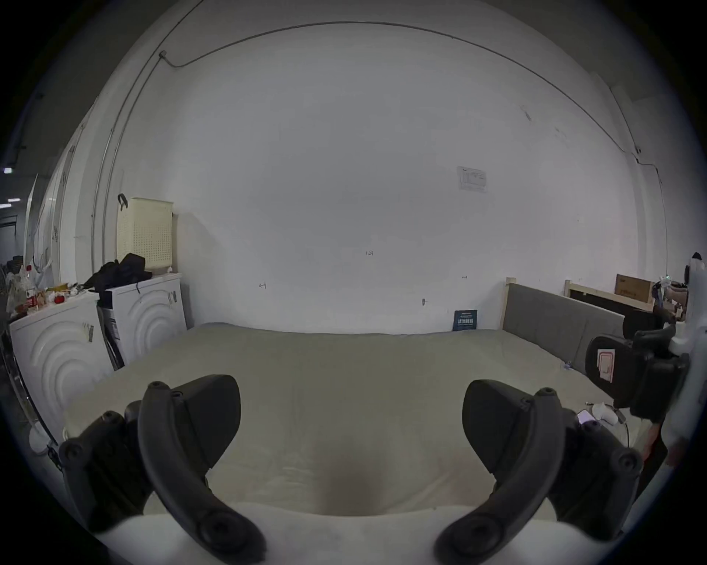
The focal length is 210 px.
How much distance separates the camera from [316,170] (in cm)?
107.8

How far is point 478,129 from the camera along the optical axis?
1.020 metres

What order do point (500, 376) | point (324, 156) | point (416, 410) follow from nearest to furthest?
1. point (416, 410)
2. point (500, 376)
3. point (324, 156)

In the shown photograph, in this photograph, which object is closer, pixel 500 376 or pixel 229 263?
pixel 500 376

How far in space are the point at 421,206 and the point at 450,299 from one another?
59.2 cm

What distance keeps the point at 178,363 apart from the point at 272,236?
0.840 metres

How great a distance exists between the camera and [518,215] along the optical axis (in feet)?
3.655

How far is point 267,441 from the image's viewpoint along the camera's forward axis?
394 millimetres

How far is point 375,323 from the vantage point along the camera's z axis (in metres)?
1.218

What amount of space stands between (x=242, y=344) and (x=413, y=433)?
2.862 feet

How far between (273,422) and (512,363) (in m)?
0.953

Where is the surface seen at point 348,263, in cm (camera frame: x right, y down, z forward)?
(-3.0, -11.2, 116.7)

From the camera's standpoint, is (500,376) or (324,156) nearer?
(500,376)

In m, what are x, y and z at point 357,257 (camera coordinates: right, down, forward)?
(0.019, -0.145, 1.162)

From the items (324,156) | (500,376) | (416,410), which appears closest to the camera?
(416,410)

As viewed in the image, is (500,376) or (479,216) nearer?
(500,376)

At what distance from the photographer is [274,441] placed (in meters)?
0.401

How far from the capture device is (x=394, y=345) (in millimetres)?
1003

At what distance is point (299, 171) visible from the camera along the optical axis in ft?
3.533

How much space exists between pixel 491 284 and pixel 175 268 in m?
2.216

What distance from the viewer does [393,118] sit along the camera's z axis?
102.2 cm

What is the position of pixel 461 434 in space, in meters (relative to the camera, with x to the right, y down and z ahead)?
(0.289, 0.406, 0.413)

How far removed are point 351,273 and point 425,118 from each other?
112.5 centimetres
